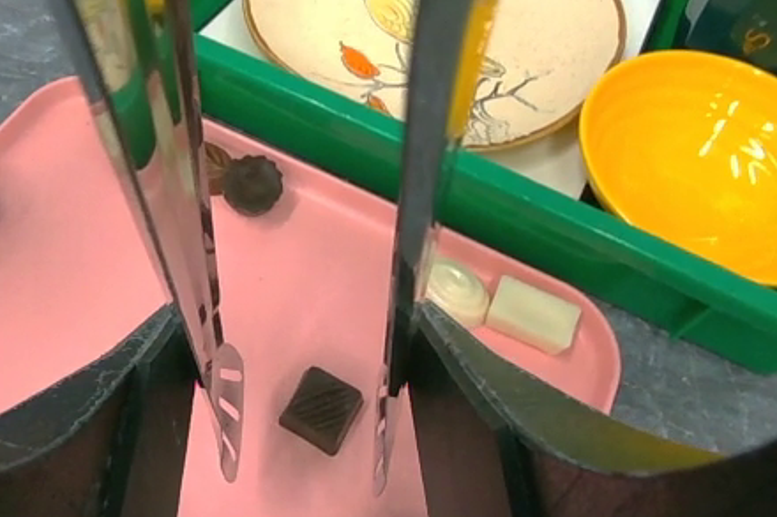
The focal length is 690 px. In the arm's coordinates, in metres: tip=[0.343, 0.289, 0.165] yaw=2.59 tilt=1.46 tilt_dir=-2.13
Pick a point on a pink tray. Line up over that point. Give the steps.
Pink tray: at (37, 307)
Where the gripper would land: (287, 481)
Offset right in the image ~ -0.110 m
Offset up in the image ~ 0.072 m
Image right, in the arm's axes = (cos(yaw), sin(yaw)) = (cos(2.59), sin(2.59)) = (-0.852, 0.524)
Image up, in the arm's axes = (-sin(yaw), cos(yaw)) = (-0.524, -0.852)
Move = offset right * image right + offset up * image up = -0.110 * (-0.852, 0.524) + 0.072 * (-0.524, -0.852) = (0.056, -0.119) m
Target = tip + move = (0.343, 0.289) + (0.056, -0.119) = (0.399, 0.170) m
Length of the move = sqrt(0.056**2 + (-0.119)**2) = 0.132 m
Lined up to begin with (within 0.02 m)? 0.132 >= 0.02, so no
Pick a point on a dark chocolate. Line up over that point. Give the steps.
Dark chocolate: at (320, 413)
Where the gripper would land: (287, 481)
Offset right in the image ~ 0.013 m
Offset up in the image ~ 0.023 m
Image right, in the arm's axes = (cos(yaw), sin(yaw)) = (cos(2.59), sin(2.59)) = (-0.852, 0.524)
Image up, in the arm's axes = (-sin(yaw), cos(yaw)) = (-0.524, -0.852)
Move = offset right * image right + offset up * image up = 0.013 * (-0.852, 0.524) + 0.023 * (-0.524, -0.852) = (-0.023, -0.013) m
Target = tip + move = (0.343, 0.289) + (-0.023, -0.013) = (0.320, 0.276) m
Length of the move = sqrt((-0.023)**2 + (-0.013)**2) = 0.026 m
Lined up to begin with (within 0.02 m)? 0.026 >= 0.02, so no
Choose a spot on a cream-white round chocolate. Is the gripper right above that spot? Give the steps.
Cream-white round chocolate: at (458, 290)
Where the gripper would land: (287, 481)
Offset right in the image ~ 0.073 m
Offset up in the image ~ 0.076 m
Image right, in the arm's axes = (cos(yaw), sin(yaw)) = (cos(2.59), sin(2.59)) = (-0.852, 0.524)
Image up, in the arm's axes = (-sin(yaw), cos(yaw)) = (-0.524, -0.852)
Move = offset right * image right + offset up * image up = 0.073 * (-0.852, 0.524) + 0.076 * (-0.524, -0.852) = (-0.102, -0.026) m
Target = tip + move = (0.343, 0.289) + (-0.102, -0.026) = (0.241, 0.263) m
Length of the move = sqrt((-0.102)**2 + (-0.026)**2) = 0.105 m
Lined up (within 0.02 m)? 0.105 >= 0.02, so no
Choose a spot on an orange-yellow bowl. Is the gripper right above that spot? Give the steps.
Orange-yellow bowl: at (712, 156)
Where the gripper would land: (287, 481)
Offset right in the image ~ 0.199 m
Offset up in the image ~ 0.140 m
Image right, in the arm's axes = (cos(yaw), sin(yaw)) = (cos(2.59), sin(2.59)) = (-0.852, 0.524)
Image up, in the arm's axes = (-sin(yaw), cos(yaw)) = (-0.524, -0.852)
Move = offset right * image right + offset up * image up = 0.199 * (-0.852, 0.524) + 0.140 * (-0.524, -0.852) = (-0.243, -0.015) m
Target = tip + move = (0.343, 0.289) + (-0.243, -0.015) = (0.100, 0.274) m
Length of the move = sqrt((-0.243)**2 + (-0.015)**2) = 0.243 m
Lined up (within 0.02 m)? 0.243 >= 0.02, so no
